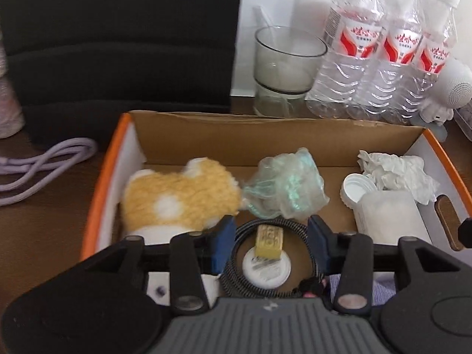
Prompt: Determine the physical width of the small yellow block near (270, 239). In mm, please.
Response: Maybe 24 mm.

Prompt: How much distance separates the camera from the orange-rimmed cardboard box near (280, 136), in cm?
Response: Roughly 27.5 cm from the viewpoint.

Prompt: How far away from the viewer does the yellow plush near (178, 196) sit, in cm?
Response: Approximately 20.3 cm.

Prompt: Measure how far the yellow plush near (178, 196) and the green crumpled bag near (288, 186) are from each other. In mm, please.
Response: Straight line: 88 mm.

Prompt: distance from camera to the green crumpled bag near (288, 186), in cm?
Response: 22.7 cm.

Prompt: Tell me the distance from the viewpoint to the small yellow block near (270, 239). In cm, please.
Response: The camera is 22.6 cm from the small yellow block near (270, 239).

